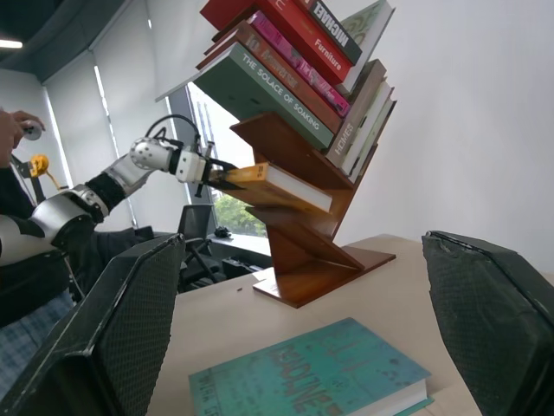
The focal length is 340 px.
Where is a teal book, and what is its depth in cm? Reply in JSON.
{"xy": [335, 370], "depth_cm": 37.2}
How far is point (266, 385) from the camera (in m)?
0.375
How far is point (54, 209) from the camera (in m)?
0.495
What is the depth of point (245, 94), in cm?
55.6
